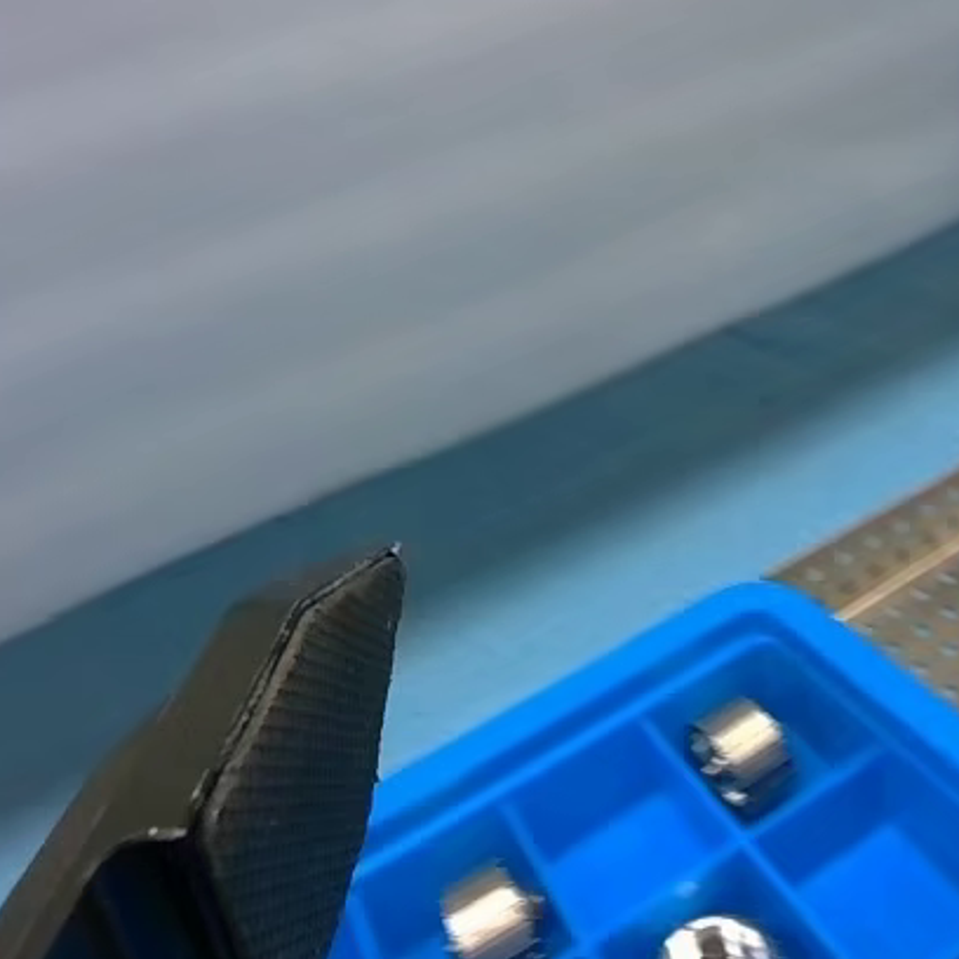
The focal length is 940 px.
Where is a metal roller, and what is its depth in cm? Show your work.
Pixel: (736, 746)
Opposite edges: (714, 710), (772, 796)
Apparent size = sqrt((772 - 714)**2 + (796 - 710)**2) = 104 px
Physical size ~ 3.2 cm
Depth = focal length * physical size / apparent size = 940 * 3.2 / 104 = 28.9 cm
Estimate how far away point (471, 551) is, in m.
0.475
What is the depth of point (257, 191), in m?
0.466
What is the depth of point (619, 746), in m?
0.299
